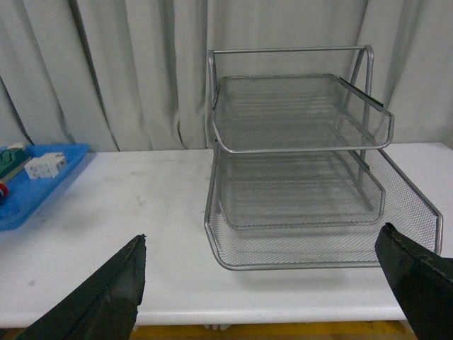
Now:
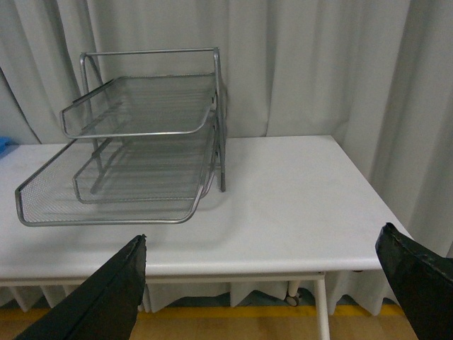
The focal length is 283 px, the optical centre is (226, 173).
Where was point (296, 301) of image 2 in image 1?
hidden
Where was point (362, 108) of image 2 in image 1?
hidden
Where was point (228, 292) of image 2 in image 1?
hidden
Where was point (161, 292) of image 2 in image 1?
hidden
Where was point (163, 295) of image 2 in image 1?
hidden
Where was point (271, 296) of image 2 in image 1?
hidden
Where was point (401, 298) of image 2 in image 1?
on the gripper
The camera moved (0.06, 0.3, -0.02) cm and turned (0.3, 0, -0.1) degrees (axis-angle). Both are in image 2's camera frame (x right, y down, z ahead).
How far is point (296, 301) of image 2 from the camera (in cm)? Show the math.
Same point in image 1: hidden, so can't triangulate
Estimated depth: about 112.0 cm
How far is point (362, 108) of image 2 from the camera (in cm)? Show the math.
Same point in image 1: hidden, so can't triangulate
Estimated depth: about 69.9 cm
